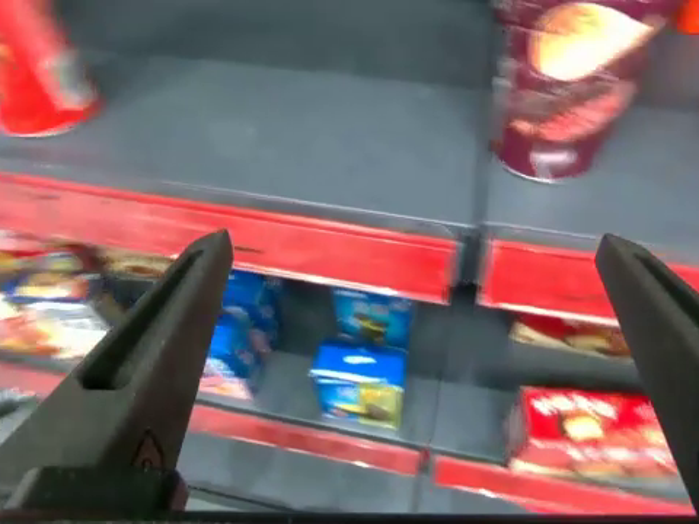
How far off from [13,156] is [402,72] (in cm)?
25.8

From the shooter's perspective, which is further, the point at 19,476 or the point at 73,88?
the point at 73,88

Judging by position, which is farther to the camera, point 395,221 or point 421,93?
point 421,93

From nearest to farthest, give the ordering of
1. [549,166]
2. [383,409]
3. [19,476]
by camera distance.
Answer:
[19,476] → [549,166] → [383,409]

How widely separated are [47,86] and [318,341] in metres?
0.408

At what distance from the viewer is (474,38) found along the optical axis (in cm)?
37.0

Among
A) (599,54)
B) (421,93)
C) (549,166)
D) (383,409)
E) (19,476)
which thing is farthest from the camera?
(383,409)

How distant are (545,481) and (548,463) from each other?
0.046 meters

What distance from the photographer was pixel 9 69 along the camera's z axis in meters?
0.287

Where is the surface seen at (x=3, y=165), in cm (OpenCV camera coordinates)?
(-20.9, -5.9, 30.5)

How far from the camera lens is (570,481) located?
518mm

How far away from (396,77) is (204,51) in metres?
0.150

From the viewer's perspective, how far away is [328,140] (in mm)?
302

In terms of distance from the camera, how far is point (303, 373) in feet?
1.951

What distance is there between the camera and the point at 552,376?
59.2 cm

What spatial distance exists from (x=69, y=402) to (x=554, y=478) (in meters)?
0.567

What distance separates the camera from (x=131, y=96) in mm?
340

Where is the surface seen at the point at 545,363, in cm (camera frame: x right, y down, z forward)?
(25.4, 13.2, 60.4)

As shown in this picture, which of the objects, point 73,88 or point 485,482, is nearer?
point 73,88

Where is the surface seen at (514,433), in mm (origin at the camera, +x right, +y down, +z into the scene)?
(181, 188, 511)

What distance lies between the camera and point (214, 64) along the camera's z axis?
36.1cm

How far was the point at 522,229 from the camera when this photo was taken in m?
0.250

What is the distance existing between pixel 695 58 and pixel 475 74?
170mm
